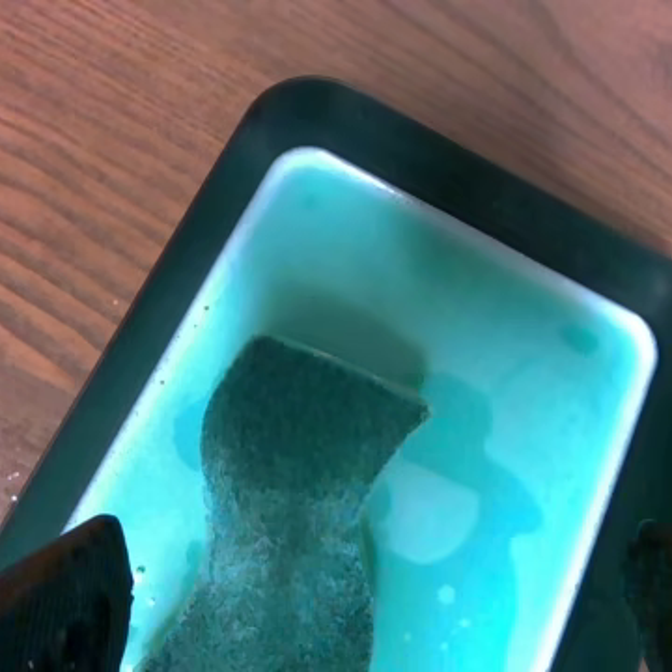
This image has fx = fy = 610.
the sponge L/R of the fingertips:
Left
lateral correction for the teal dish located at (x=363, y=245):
0.5 centimeters to the left
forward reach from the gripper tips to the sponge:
8.5 centimeters
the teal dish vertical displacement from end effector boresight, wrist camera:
0.2 centimeters up
